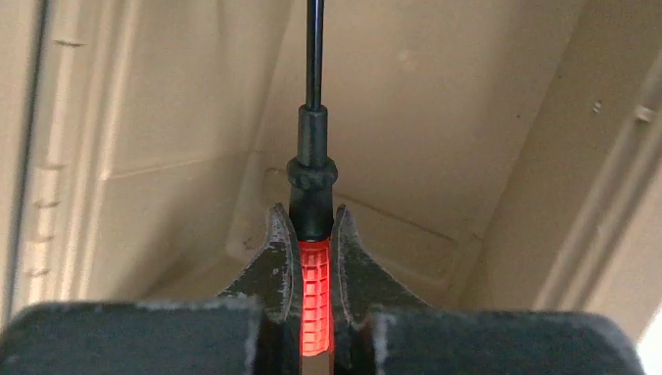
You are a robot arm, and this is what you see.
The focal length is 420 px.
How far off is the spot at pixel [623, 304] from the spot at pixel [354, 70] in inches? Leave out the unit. 9
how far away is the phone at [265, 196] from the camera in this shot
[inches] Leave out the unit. Not found
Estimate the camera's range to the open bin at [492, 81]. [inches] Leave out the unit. 11
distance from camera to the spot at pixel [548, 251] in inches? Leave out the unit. 7
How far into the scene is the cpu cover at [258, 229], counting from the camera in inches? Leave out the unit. Not found
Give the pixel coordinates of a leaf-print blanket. Not in the image
